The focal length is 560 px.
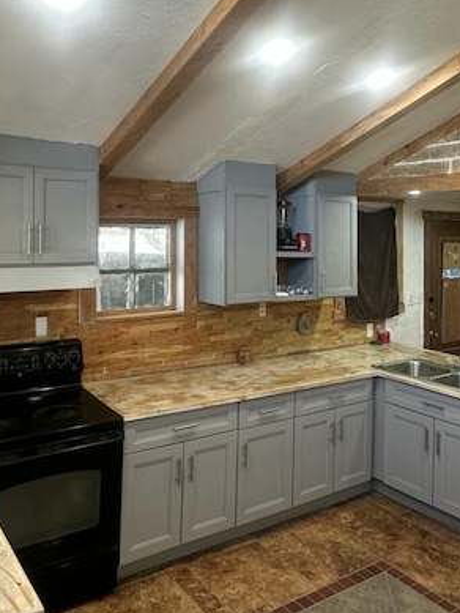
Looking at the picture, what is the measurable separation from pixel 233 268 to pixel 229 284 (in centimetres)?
11

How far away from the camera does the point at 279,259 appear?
420 cm

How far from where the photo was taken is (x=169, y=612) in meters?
2.91

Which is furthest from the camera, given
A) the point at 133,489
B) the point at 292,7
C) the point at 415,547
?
the point at 415,547

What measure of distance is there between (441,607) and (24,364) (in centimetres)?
245

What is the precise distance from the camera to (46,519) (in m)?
2.73

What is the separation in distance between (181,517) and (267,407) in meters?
0.78

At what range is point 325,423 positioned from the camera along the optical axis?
3823mm

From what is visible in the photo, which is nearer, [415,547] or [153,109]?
[153,109]

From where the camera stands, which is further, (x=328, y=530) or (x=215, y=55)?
(x=328, y=530)

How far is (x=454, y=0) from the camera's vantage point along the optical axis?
2370 mm

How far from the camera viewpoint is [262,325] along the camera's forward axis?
424 cm

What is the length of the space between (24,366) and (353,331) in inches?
111

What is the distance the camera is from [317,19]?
2249mm

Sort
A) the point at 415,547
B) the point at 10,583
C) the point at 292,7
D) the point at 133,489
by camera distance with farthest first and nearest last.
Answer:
the point at 415,547
the point at 133,489
the point at 292,7
the point at 10,583

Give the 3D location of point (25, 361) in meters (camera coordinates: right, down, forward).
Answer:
(-1.15, 0.29, 3.08)

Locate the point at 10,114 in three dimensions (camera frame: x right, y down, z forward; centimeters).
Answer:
(-105, -92, 247)

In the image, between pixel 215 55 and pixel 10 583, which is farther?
pixel 215 55

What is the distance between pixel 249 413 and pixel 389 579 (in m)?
1.10

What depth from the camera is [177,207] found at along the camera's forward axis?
146 inches

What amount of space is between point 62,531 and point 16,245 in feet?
4.62

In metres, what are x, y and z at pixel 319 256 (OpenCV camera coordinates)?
(0.62, -0.39, 4.04)

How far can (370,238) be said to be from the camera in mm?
4901
